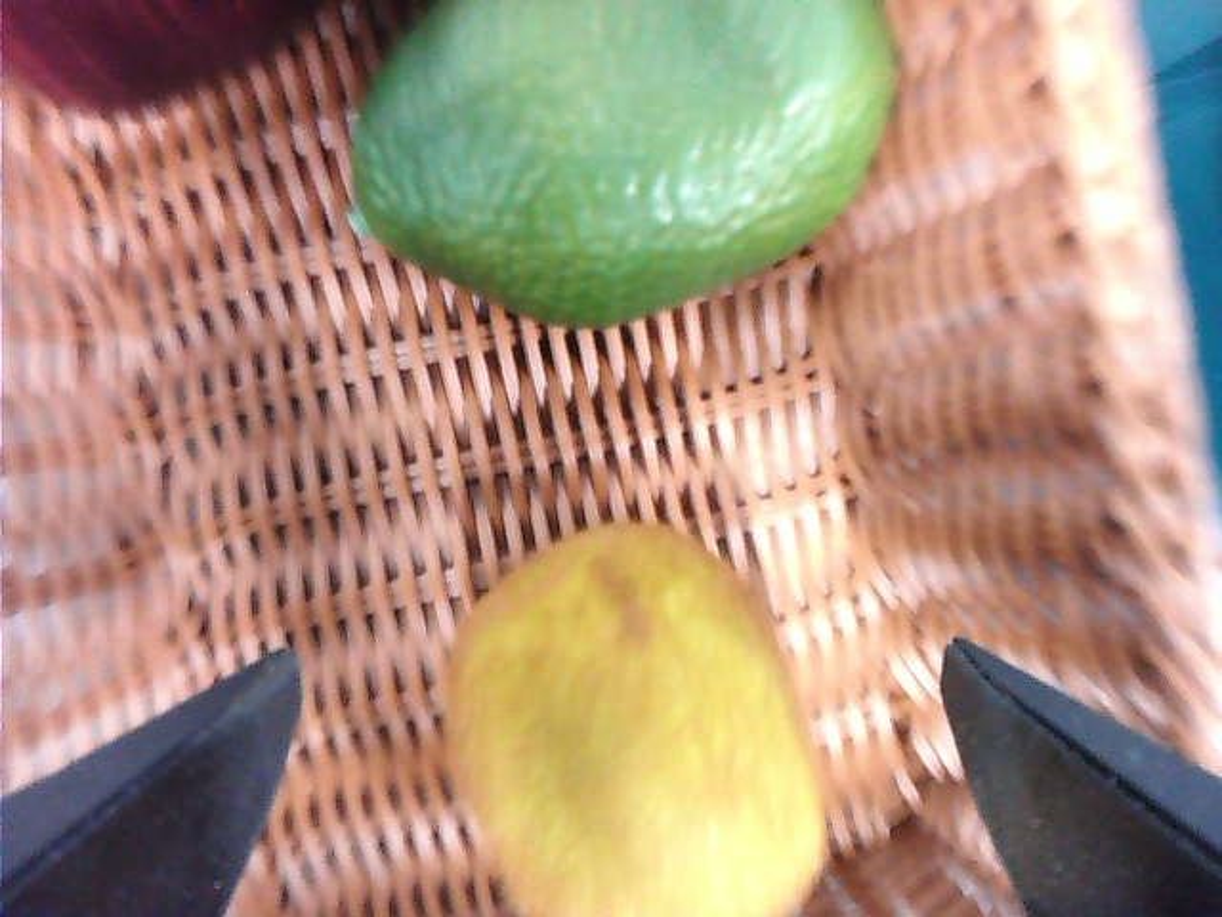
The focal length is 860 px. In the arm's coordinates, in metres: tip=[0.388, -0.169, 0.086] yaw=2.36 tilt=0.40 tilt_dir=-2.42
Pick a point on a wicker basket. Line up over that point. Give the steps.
Wicker basket: at (277, 438)
Where the gripper would land: (631, 662)
Offset right in the image ≈ -0.068 m
Offset up in the image ≈ 0.036 m
Image right, in the arm's axes = (cos(yaw), sin(yaw)) = (cos(2.36), sin(2.36)) = (-0.710, 0.704)
Image up, in the arm's axes = (-sin(yaw), cos(yaw)) = (-0.704, -0.710)
Move = offset right · image right + offset up · image up = -0.068 · (-0.710, 0.704) + 0.036 · (-0.704, -0.710) = (0.023, -0.073) m
Target = tip + move = (0.388, -0.169) + (0.023, -0.073) = (0.411, -0.242) m
Length of the move = √(0.023² + (-0.073)²) = 0.077 m
Lined up already (within 0.02 m)? 0.077 ≥ 0.02, so no
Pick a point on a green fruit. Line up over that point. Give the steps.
Green fruit: at (592, 161)
Where the gripper would land: (631, 662)
Offset right in the image ≈ -0.005 m
Offset up in the image ≈ 0.071 m
Image right, in the arm's axes = (cos(yaw), sin(yaw)) = (cos(2.36), sin(2.36)) = (-0.710, 0.704)
Image up, in the arm's axes = (-sin(yaw), cos(yaw)) = (-0.704, -0.710)
Move = offset right · image right + offset up · image up = -0.005 · (-0.710, 0.704) + 0.071 · (-0.704, -0.710) = (-0.046, -0.054) m
Target = tip + move = (0.388, -0.169) + (-0.046, -0.054) = (0.342, -0.223) m
Length of the move = √((-0.046)² + (-0.054)²) = 0.071 m
Lined up already (within 0.02 m)? 0.071 ≥ 0.02, so no
